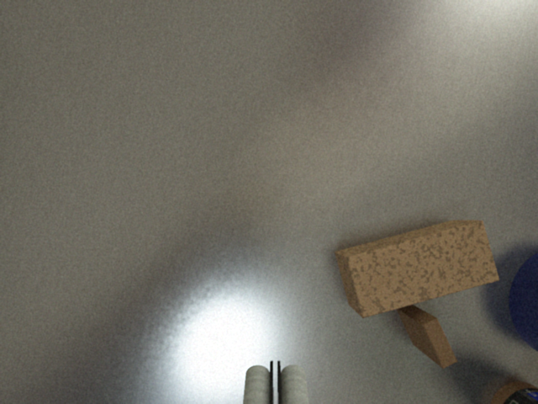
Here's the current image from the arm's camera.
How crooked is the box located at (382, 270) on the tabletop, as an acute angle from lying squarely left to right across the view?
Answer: 15°
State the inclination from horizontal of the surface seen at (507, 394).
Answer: 89°
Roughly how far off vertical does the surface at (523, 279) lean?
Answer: 0°
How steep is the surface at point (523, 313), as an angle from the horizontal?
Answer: 90°
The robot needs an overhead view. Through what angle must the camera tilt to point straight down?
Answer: 3°
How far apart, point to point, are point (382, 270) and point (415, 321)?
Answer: 0.054 m
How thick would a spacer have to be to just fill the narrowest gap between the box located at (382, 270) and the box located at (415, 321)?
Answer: 0.013 m
